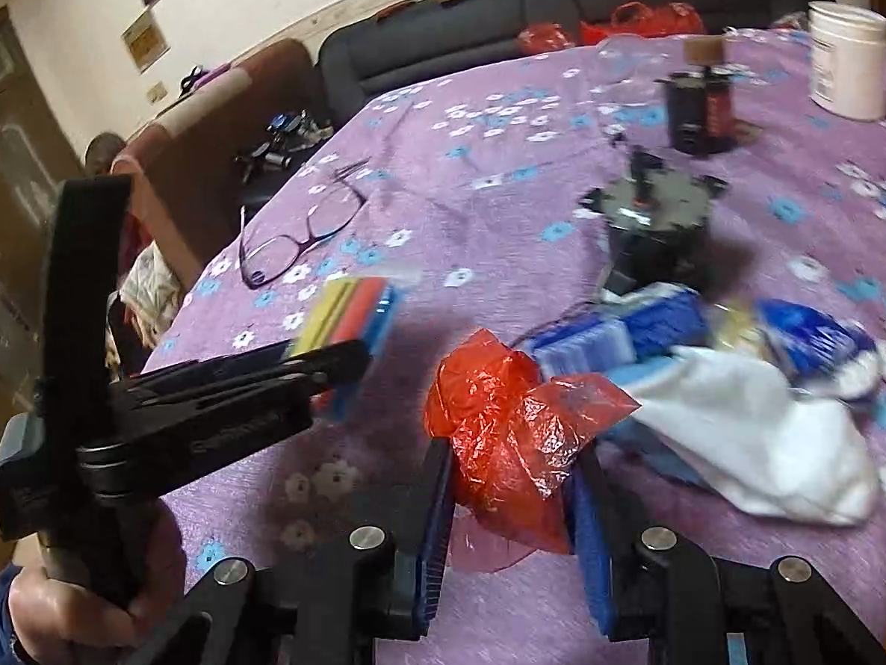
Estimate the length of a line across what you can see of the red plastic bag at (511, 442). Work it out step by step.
Actual size ~ 4.0 cm
Edge pixels: (476, 518), (539, 383)
Apparent size = sqrt((539 - 476)**2 + (518 - 383)**2) = 149 px
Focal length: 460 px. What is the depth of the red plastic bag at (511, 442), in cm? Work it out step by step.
Depth = focal length * actual size / apparent size = 460 * 4.0 / 149 = 12.3 cm
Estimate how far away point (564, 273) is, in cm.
27.2
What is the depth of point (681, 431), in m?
0.13
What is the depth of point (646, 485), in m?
0.17
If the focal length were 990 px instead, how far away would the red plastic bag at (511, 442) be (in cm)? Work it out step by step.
Depth = focal length * actual size / apparent size = 990 * 4.0 / 149 = 26.6 cm
